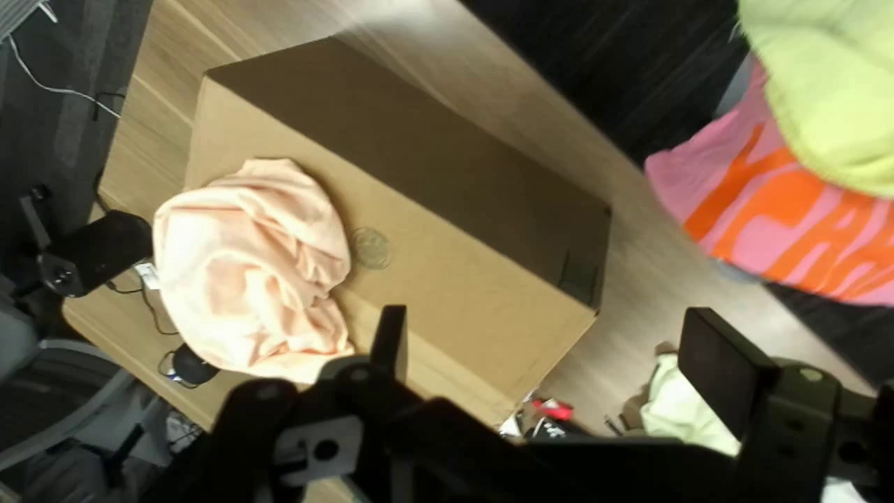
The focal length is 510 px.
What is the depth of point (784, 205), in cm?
31.9
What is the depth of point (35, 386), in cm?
181.2
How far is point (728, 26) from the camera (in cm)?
128.0
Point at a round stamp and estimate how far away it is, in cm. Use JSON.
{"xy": [372, 247], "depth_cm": 54.7}
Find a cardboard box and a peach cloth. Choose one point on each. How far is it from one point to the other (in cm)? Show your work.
Cardboard box: pixel (462, 301), depth: about 55.3 cm
Peach cloth: pixel (244, 272), depth: about 54.0 cm
Gap across the image: about 23.2 cm
Depth gap = 55.3 - 54.0 = 1.3 cm
Straight-line distance = sqrt(gap across the image^2 + depth gap^2) = sqrt(23.2^2 + 1.3^2) = 23.2 cm
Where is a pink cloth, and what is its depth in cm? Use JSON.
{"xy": [786, 214], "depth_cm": 32.0}
